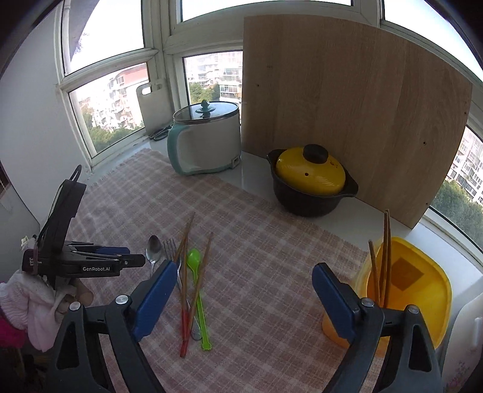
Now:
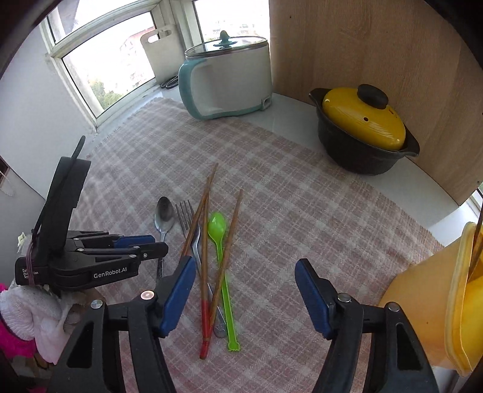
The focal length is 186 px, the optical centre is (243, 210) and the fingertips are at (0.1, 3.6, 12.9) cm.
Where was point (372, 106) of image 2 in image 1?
[314, 162]
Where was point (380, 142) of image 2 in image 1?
[320, 190]
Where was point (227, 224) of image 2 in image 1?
[201, 257]
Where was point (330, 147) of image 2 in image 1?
[281, 198]
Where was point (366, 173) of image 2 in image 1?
[311, 216]
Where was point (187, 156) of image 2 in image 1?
[171, 205]
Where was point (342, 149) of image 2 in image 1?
[289, 199]
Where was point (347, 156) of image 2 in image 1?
[294, 204]
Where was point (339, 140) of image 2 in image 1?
[286, 192]
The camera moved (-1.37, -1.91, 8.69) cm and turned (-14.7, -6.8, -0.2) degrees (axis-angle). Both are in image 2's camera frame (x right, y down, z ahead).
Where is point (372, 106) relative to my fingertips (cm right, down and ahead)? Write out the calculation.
Match in image 1: (314, 162)
Lens distortion: too large to triangulate
Depth ≈ 18.1 cm
Right of the camera ≈ 18.1 cm
Down from the camera ≈ -14.4 cm
Offset = (right, down, depth) - fingertips = (18.1, -14.4, 18.1) - (0.1, 3.6, 12.9) = (18.0, -18.0, 5.2) cm
Between the fingers? no
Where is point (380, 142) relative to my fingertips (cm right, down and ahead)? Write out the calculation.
Match in image 1: (320, 190)
Lens distortion: too large to triangulate
Depth ≈ 18.3 cm
Right of the camera ≈ 18.0 cm
Down from the camera ≈ -8.9 cm
Offset = (right, down, depth) - fingertips = (18.0, -8.9, 18.3) - (0.1, 3.6, 12.9) = (17.9, -12.5, 5.4) cm
Between the fingers? no
